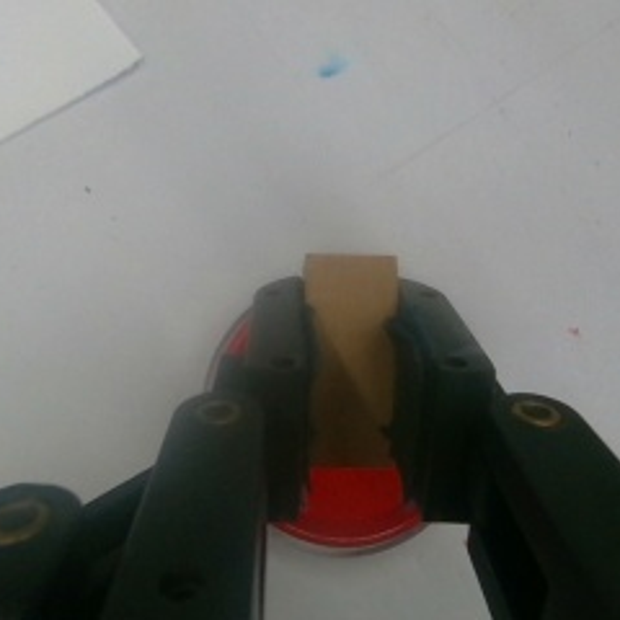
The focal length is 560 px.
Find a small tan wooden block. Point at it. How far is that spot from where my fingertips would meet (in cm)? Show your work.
Where the fingertips would meet: pixel (343, 342), depth ≈ 11.2 cm
Small tan wooden block: pixel (350, 282), depth ≈ 9.3 cm
Forward = object depth - fingertip depth = 9.3 - 11.2 = -1.9 cm
Right of the fingertips ≈ 0.0 cm
Down from the fingertips ≈ -1.1 cm
Straight-line distance = √(forward² + right² + down²) = √((-1.9)² + 0.0² + (-1.1)²) = 2.2 cm
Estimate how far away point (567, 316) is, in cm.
19.8
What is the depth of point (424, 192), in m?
0.20
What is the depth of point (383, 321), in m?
0.09
